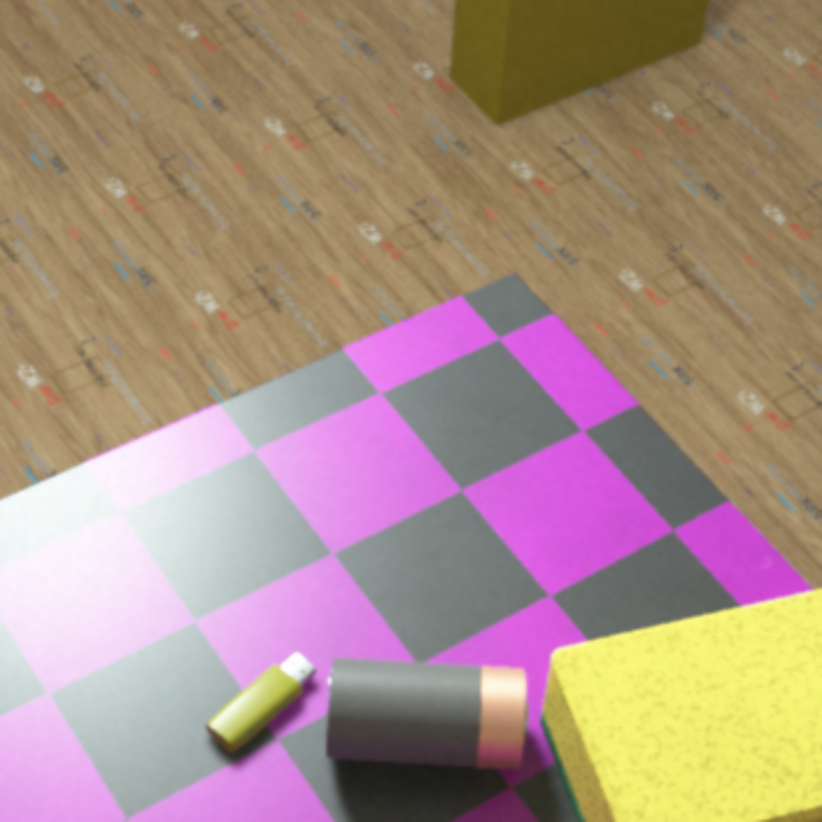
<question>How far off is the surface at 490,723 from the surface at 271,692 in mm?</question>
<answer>about 62mm</answer>
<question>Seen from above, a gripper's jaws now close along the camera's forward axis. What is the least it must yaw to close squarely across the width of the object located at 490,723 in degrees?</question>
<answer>about 3°</answer>
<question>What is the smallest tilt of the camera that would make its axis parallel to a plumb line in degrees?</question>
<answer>about 41°</answer>
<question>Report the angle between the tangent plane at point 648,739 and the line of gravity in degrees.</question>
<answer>about 90°</answer>
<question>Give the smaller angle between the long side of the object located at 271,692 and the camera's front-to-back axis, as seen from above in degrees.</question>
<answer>about 39°</answer>
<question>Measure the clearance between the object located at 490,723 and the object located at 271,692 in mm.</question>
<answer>about 8mm</answer>
